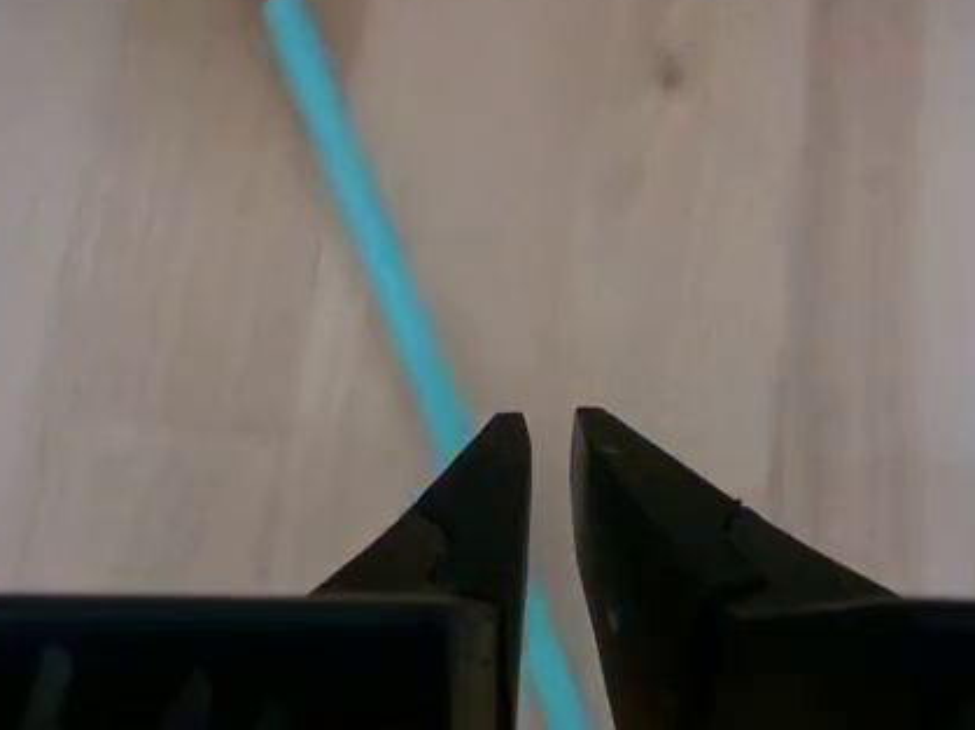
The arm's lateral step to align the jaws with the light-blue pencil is 42 mm left.
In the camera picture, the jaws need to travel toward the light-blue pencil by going up.
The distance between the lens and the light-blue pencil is 146 mm.
